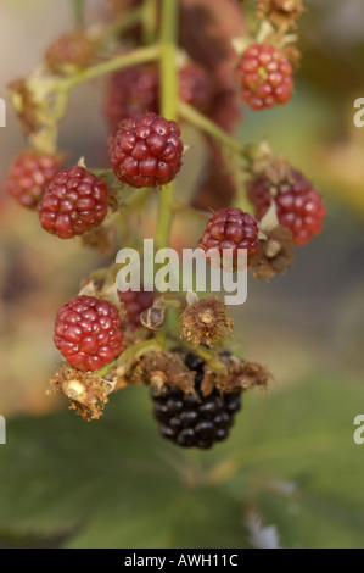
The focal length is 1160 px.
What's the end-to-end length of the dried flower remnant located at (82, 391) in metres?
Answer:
0.011 m
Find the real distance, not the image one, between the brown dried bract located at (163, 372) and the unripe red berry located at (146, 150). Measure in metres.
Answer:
0.044 m
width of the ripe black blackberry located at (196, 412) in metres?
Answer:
0.018 m
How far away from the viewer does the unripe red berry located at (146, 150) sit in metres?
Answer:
0.216 m
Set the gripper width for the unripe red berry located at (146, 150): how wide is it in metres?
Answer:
0.014 m
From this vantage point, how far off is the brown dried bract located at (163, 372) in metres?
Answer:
0.227 m
